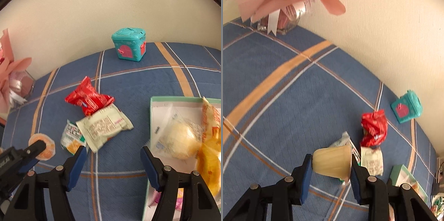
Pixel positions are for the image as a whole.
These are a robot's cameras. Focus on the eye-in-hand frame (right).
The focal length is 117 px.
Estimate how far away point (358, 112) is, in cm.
25.6
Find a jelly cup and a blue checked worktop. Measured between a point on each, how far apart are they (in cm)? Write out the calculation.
Jelly cup: pixel (332, 162), depth ≈ 10.1 cm
Blue checked worktop: pixel (272, 114), depth ≈ 17.4 cm
Offset in the image plane ≈ 10.9 cm
Depth offset = 17.4 − 10.1 = 7.3 cm
Distance = √(offset in the image plane² + depth offset²) = √(10.9² + 7.3²) = 13.1 cm
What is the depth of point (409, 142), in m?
0.324
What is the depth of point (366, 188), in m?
0.070
